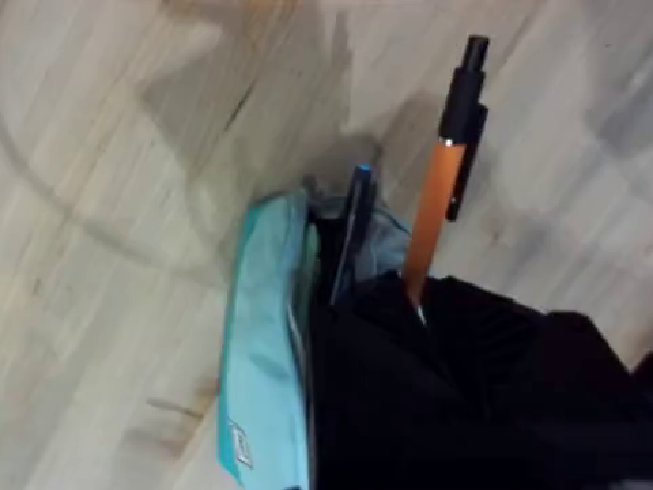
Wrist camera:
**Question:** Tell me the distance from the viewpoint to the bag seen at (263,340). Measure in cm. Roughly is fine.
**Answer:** The image puts the bag seen at (263,340) at a depth of 27 cm.

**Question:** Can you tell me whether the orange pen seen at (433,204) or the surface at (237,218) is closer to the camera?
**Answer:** Comparing the orange pen seen at (433,204) and the surface at (237,218), the smaller distance from the camera belongs to the orange pen seen at (433,204).

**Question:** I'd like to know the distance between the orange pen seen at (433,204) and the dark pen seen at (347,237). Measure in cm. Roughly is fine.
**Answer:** Straight-line distance, the orange pen seen at (433,204) to the dark pen seen at (347,237): 11 cm.

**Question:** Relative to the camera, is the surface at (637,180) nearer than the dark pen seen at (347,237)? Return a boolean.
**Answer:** false

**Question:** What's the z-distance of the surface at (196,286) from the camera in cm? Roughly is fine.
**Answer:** Seen from the camera, the surface at (196,286) lies at a depth of 34 cm.

